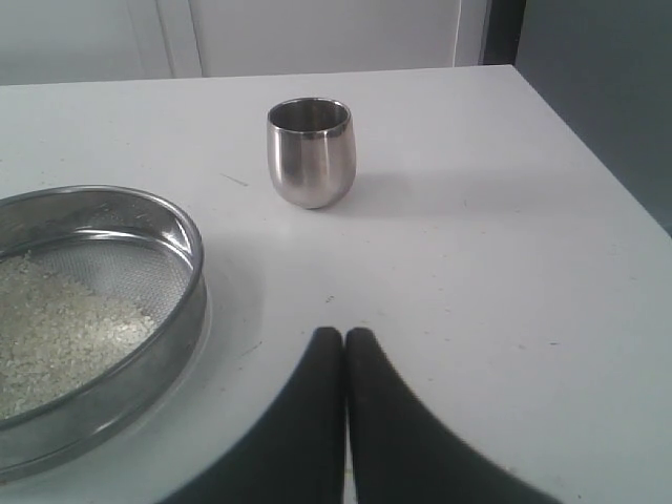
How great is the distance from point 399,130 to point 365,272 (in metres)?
0.236

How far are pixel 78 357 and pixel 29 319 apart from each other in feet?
0.176

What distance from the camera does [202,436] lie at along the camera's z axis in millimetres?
273

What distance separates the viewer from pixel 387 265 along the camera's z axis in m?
0.379

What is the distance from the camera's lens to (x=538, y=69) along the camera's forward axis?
1052 mm

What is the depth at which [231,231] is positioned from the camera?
0.418 metres

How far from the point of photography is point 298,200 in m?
0.427

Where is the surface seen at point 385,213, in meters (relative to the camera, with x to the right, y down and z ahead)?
(0.043, -0.014, 0.433)

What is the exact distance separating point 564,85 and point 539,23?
0.132 meters

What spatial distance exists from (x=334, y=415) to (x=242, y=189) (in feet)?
1.273

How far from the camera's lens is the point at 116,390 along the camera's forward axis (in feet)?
0.848

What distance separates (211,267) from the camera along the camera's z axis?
383mm

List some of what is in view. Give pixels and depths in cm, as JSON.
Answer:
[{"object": "cup", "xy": [312, 152], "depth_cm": 39.7}]

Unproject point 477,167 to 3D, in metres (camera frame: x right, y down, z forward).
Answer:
(0.135, -0.059, 0.490)

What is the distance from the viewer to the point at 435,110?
1.965 feet

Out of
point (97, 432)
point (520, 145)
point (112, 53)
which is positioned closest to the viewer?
point (97, 432)

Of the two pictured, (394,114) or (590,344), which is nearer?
(590,344)

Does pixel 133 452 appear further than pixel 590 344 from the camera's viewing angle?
No
